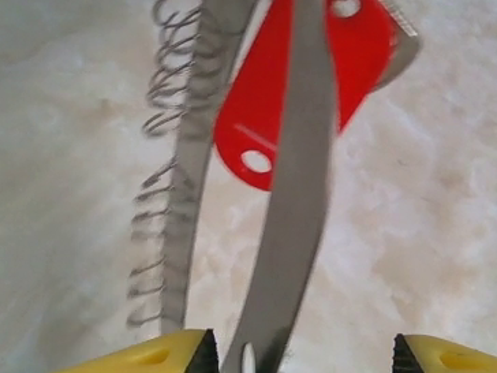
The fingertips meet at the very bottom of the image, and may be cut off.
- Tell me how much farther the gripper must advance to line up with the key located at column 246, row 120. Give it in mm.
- Approx. 29 millimetres
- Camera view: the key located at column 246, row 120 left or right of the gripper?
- Left
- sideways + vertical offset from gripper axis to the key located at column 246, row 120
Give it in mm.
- Left by 12 millimetres, up by 33 millimetres
